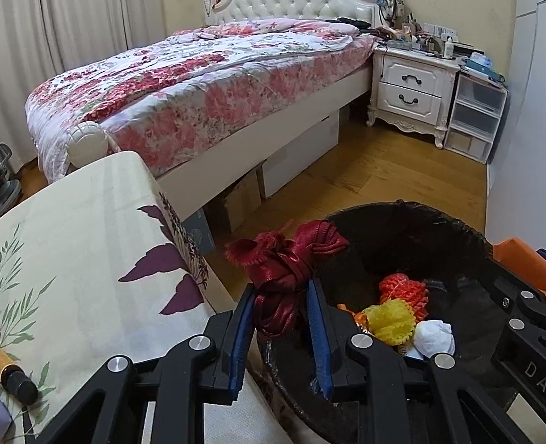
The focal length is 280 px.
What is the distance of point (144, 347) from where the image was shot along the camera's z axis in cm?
13.6

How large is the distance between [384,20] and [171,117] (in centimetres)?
172.2

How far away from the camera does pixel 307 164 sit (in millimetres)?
1344

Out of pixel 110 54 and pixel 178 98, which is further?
pixel 110 54

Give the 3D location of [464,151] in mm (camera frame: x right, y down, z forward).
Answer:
(1205, -445, 1388)

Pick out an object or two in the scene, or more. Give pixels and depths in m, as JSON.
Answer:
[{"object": "tablecloth", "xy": [69, 244], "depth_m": 0.197}]

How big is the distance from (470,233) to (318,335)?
0.273 meters

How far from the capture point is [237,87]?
0.731 m

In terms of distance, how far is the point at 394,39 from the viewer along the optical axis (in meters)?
1.359

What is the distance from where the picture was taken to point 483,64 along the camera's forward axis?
1.022 metres

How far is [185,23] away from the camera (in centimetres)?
247.2

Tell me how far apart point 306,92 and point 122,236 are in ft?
3.313

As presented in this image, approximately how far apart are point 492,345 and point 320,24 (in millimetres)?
1673

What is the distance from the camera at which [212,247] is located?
0.998m

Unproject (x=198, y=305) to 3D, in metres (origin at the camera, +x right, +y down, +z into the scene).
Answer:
(-0.047, 0.052, 0.162)

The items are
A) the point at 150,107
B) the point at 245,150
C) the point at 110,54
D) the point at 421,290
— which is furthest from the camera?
the point at 110,54

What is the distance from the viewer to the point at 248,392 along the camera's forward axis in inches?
4.86

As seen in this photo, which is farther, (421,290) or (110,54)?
(110,54)
